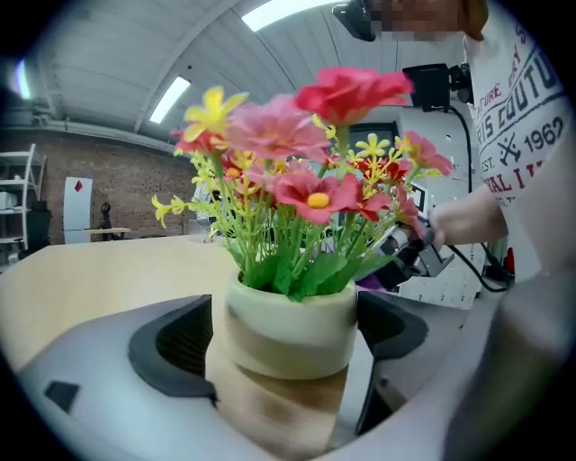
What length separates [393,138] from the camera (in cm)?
180.2
